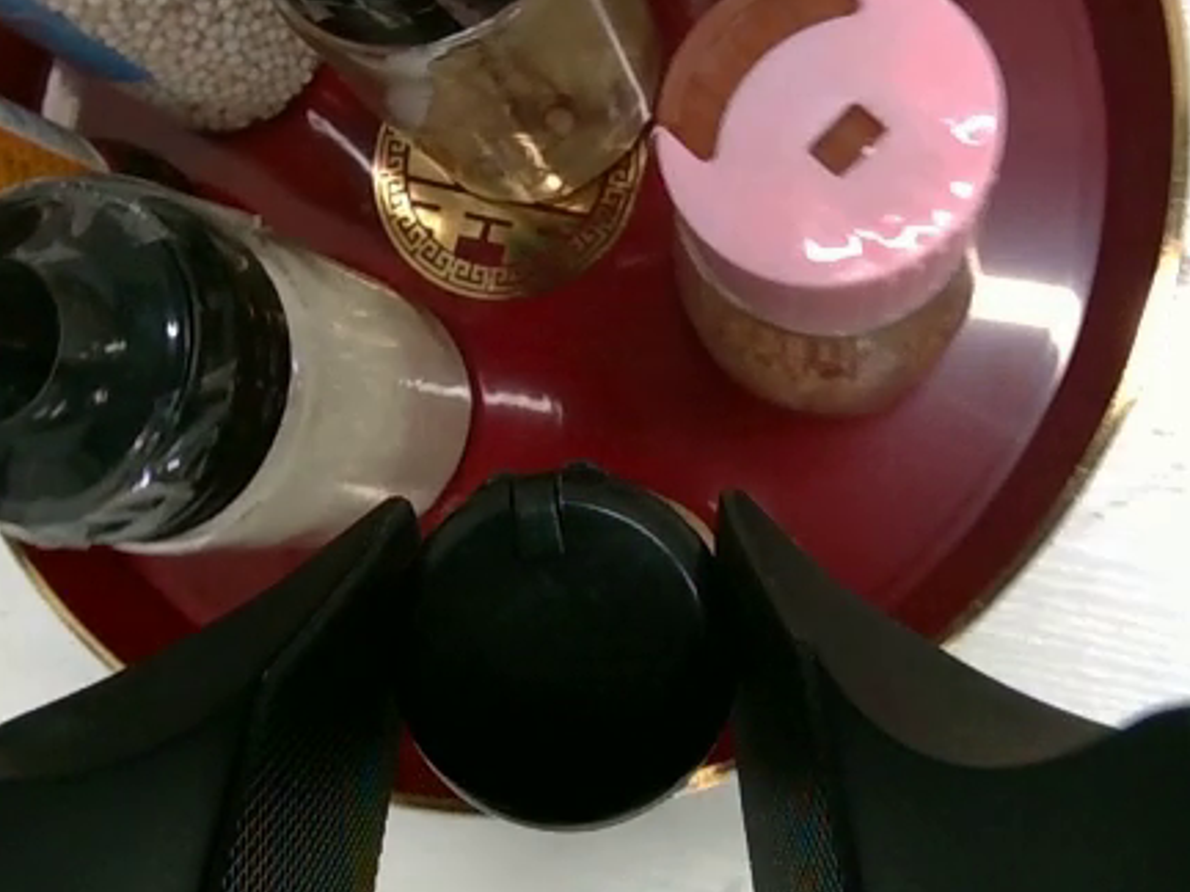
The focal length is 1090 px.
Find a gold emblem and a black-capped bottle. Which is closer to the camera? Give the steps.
Gold emblem: at (502, 227), depth ≈ 26.9 cm
Black-capped bottle: at (557, 631), depth ≈ 11.9 cm
Compare the depths: 11.9 < 26.9
Closer: black-capped bottle
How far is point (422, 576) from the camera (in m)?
0.12
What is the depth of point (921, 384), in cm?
24.2
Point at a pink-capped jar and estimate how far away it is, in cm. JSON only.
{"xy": [833, 177], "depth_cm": 14.5}
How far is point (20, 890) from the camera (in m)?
0.05
